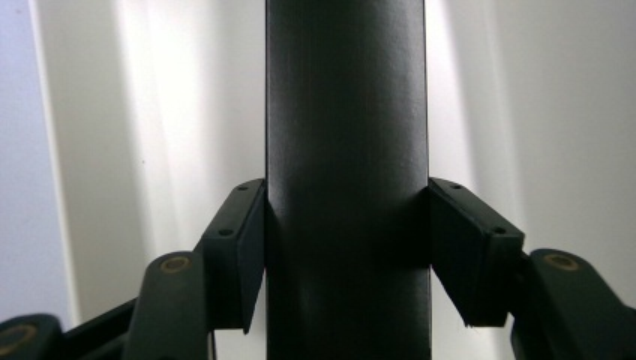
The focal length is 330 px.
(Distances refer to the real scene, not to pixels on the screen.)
(1) If I drew a straight line from point (251,182) to point (312,324), how long would it be?
Solution: 44 mm.
(2) Give the depth of point (164,261) relative to the camera.
Solution: 66 mm.
(3) Relative to the camera, is point (251,182) farther off than point (492,131)? (yes/no)
Solution: No.
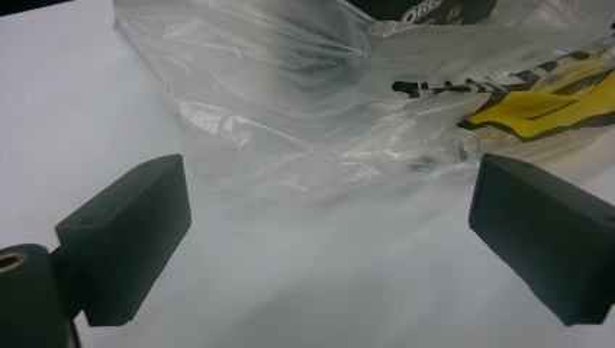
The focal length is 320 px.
(4) If I drew a straight line from point (414,229) to point (329,125), how long would it be?
Solution: 66 mm.
(5) Give the depth of point (60,210) relative to the camera.
Solution: 155 mm.
(6) Relative to the camera, is point (414,229) farther off than point (225,324)? (yes/no)
Solution: Yes.
